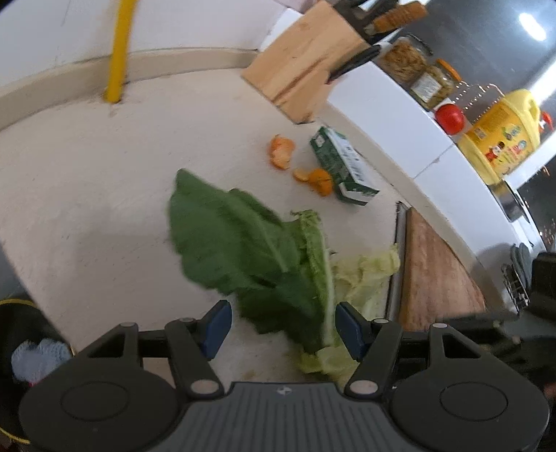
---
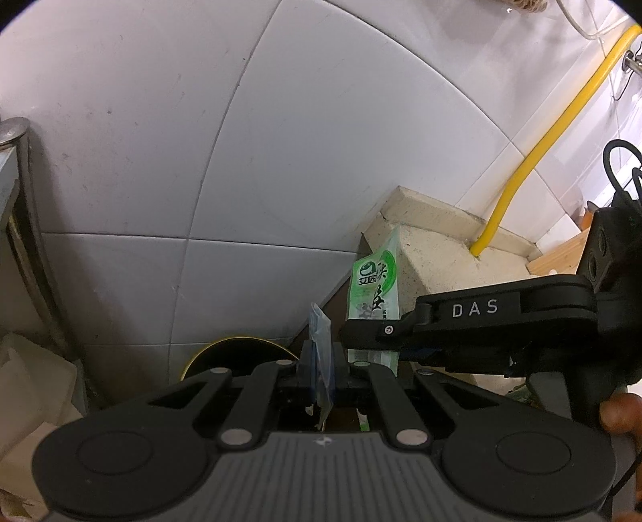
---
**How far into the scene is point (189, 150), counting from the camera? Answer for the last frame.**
Approx. 20.6 centimetres

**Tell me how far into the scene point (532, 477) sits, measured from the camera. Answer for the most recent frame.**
Approx. 3.7 centimetres

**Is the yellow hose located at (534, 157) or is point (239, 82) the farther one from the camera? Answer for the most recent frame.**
The yellow hose located at (534, 157)

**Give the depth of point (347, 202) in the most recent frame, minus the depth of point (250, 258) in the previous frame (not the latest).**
11.5 centimetres

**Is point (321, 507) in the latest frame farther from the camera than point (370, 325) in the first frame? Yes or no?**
No

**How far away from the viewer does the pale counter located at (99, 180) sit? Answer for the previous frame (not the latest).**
Approx. 19.2 centimetres

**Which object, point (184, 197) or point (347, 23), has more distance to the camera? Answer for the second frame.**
Point (184, 197)

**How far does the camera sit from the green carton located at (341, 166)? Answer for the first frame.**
Approx. 36.7 centimetres

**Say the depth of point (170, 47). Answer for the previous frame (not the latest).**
Approx. 31.4 centimetres

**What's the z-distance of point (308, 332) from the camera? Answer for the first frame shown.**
Approx. 18.8 centimetres

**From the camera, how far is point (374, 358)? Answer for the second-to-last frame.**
Approx. 7.0 centimetres

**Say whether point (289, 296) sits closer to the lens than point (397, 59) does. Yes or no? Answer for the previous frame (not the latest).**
Yes

